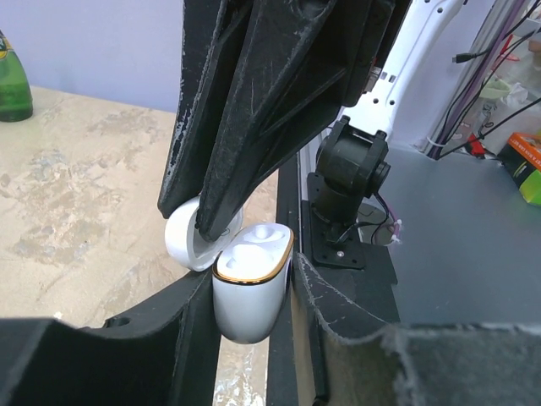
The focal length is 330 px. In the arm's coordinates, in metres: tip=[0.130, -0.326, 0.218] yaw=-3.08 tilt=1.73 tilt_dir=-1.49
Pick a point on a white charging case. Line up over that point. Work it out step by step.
White charging case: at (249, 300)
Going straight down, the gripper lands at: (257, 260)
Gap right in the image ≈ -0.004 m
Gap up in the image ≈ -0.039 m
Image right, in the arm's axes = (cos(yaw), sin(yaw)) = (cos(-3.08), sin(-3.08)) = (-0.998, -0.062)
Image up, in the arm's axes = (-sin(yaw), cos(yaw)) = (0.062, -0.998)
Move = gap right × image right + gap up × image up = -0.004 × (-0.998, -0.062) + (-0.039) × (0.062, -0.998) = (0.002, 0.039) m
Target = tip + move = (0.130, -0.326) + (0.002, 0.039) = (0.132, -0.287) m
Length of the move = √(0.002² + 0.039²) = 0.039 m
Lined up before the move (within 0.02 m)? 0.039 ≥ 0.02, so no
